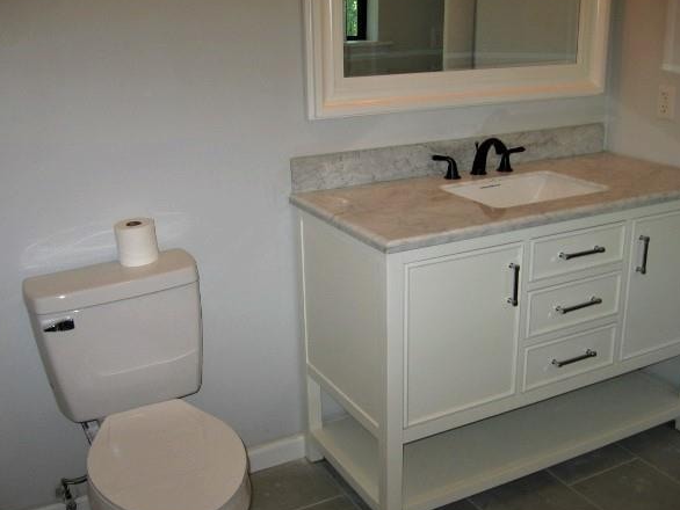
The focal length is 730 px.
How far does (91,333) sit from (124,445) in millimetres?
275

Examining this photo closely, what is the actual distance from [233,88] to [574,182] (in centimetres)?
106

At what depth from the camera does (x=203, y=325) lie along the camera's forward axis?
81.5 inches

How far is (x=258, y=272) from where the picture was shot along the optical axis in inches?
83.3

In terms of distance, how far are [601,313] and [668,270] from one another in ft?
0.91

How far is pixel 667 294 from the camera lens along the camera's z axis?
2.20 meters

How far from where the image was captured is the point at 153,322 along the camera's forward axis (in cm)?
180

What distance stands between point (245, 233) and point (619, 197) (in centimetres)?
103

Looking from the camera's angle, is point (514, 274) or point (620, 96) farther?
point (620, 96)

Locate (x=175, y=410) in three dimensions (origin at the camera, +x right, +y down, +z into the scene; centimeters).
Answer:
(-41, 39, 184)

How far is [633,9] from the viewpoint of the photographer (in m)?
2.41

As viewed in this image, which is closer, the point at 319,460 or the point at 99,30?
the point at 99,30

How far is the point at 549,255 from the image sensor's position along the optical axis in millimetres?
1900

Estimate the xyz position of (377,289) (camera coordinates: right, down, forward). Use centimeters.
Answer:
(9, 8, 173)

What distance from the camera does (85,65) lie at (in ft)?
5.77

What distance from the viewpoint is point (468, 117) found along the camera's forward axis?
231cm

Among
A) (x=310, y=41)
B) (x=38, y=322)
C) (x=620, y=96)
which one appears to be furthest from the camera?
(x=620, y=96)

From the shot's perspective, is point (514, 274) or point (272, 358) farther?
point (272, 358)

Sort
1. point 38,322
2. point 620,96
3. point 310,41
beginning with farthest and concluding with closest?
point 620,96 → point 310,41 → point 38,322

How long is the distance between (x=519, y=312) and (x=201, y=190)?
2.95 ft

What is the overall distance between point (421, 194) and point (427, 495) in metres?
0.82

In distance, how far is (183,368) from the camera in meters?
1.89

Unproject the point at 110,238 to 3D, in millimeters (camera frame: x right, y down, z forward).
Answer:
(-591, -43, 1891)
